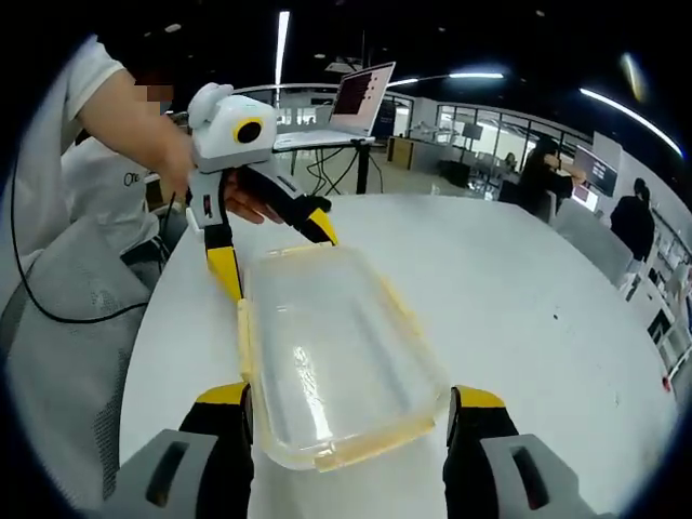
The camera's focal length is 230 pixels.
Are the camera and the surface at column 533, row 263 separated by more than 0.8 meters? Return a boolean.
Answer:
False
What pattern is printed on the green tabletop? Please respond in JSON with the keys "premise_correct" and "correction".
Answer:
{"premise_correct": false, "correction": "The tabletop is white and plain, not green and patterned."}
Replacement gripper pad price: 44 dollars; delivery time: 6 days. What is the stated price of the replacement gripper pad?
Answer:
44 dollars
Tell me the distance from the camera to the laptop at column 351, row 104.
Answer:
The distance from the camera to the laptop at column 351, row 104 is 0.55 meters.
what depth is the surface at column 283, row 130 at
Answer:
The z-distance from the camera to the surface at column 283, row 130 is 4.68 meters.
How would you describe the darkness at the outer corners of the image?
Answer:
The corners of the image are darkened by a strong vignette, as is typical of a wide-angle lens.
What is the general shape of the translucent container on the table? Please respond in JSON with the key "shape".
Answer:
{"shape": "rectangular with rounded corners"}
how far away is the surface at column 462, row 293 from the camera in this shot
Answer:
The camera sees the surface at column 462, row 293 at a depth of 0.29 meters.
